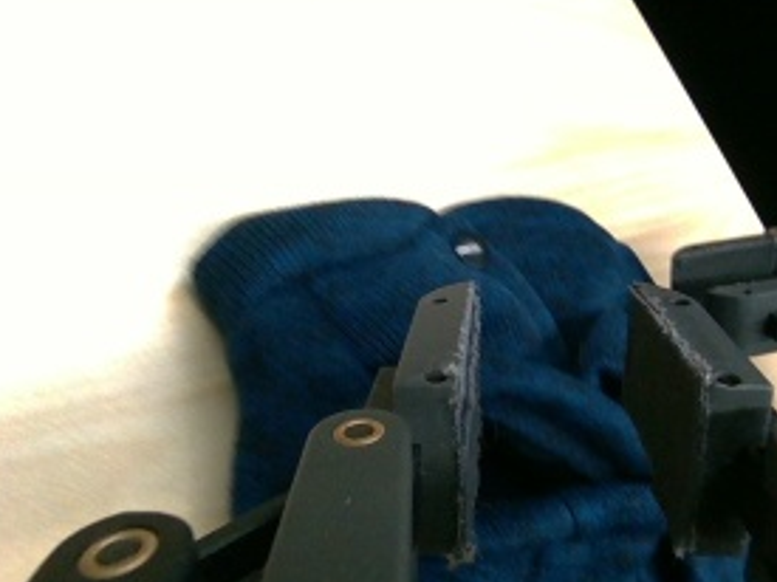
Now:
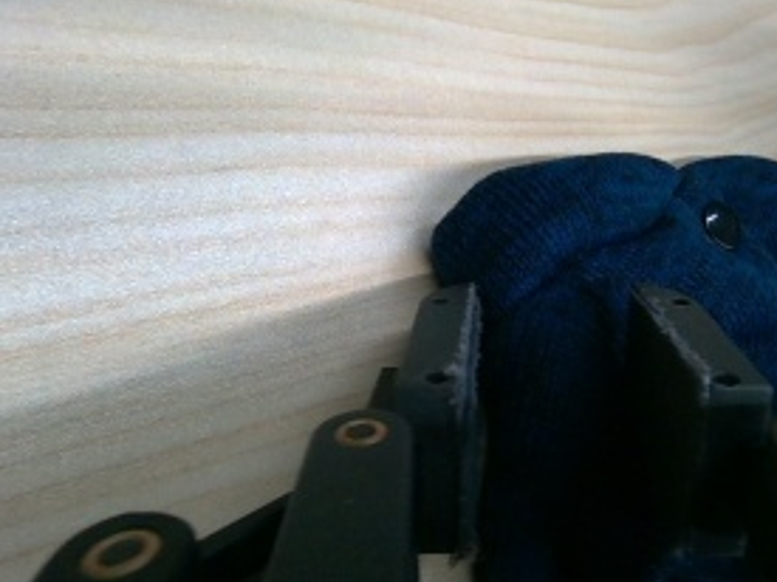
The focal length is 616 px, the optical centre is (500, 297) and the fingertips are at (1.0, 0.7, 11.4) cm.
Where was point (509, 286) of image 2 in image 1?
[242, 299]
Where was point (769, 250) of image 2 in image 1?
[518, 270]
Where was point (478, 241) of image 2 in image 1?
[220, 268]
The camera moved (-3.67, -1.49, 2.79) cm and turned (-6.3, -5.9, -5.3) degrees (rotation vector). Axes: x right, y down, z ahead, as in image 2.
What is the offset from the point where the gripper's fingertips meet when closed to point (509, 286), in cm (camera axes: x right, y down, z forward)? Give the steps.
Match in image 1: (242, 299)
Lens distortion: small
With the camera's turn undone = (242, 299) rotated by (6.3, 5.9, 5.3) degrees = (316, 212)
Shift in x = 316 - 509 = -193 px
Pixels from centre = 316 - 500 = -184 px
Depth = (focal length * move right - pixels from centre * move ahead) / shift = (616 * (-3.67) - (-184) * 2.79) / (-193) = (-2260.72 - (-513.36)) / (-193) = -1747.36 / (-193) = 9.1 cm
Right of the camera = (x - centre x) * depth / focal length = (509 - 500) * 9.1 / 616 = 0.1 cm
Down from the camera = (y - centre y) * depth / focal length = (286 - 297) * 9.1 / 616 = -0.2 cm
From the fingertips = (right, down, depth) - fingertips = (0.1, -0.2, 9.1) - (1.0, 0.7, 11.4) = (-0.9, -0.9, -2.3) cm
Between the fingers? maybe
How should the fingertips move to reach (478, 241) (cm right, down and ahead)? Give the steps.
Match in image 1: (220, 268)
Lens distortion: small
With the camera's turn undone = (220, 268) rotated by (6.3, 5.9, 5.3) degrees = (297, 180)
Shift in x = 297 - 478 = -181 px
Pixels from centre = 297 - 500 = -203 px
Depth = (focal length * move right - pixels from centre * move ahead) / shift = (616 * (-3.67) - (-203) * 2.79) / (-181) = (-2260.72 - (-566.37)) / (-181) = -1694.35 / (-181) = 9.4 cm
Right of the camera = (x - centre x) * depth / focal length = (478 - 500) * 9.4 / 616 = -0.3 cm
Down from the camera = (y - centre y) * depth / focal length = (241 - 297) * 9.4 / 616 = -0.9 cm
From the fingertips = (right, down, depth) - fingertips = (-0.3, -0.9, 9.4) - (1.0, 0.7, 11.4) = (-1.3, -1.6, -2.0) cm
Between the fingers? no
